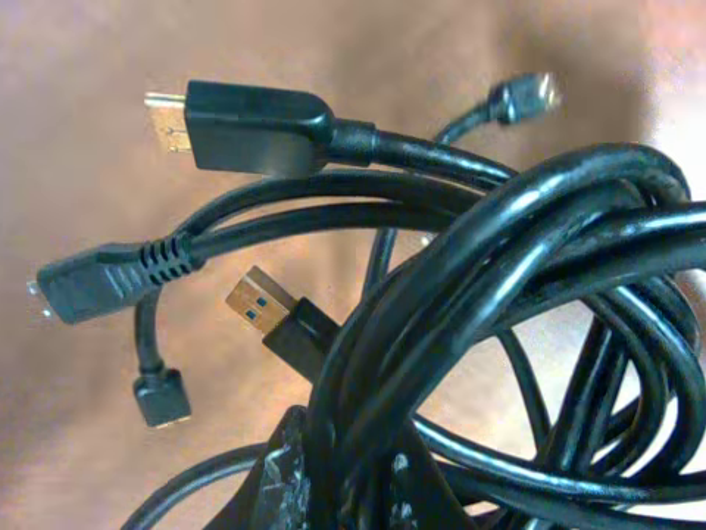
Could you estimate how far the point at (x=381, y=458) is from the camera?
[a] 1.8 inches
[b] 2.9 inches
[b]
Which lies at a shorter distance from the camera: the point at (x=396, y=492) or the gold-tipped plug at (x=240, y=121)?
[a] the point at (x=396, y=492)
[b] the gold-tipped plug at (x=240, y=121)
[a]
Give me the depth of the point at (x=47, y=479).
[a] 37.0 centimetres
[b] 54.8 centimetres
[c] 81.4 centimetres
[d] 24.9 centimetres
[d]
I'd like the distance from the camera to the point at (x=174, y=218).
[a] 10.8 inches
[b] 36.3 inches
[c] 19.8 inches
[a]
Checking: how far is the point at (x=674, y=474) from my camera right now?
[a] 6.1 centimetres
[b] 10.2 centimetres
[b]
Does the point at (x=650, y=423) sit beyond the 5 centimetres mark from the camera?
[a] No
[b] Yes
[b]
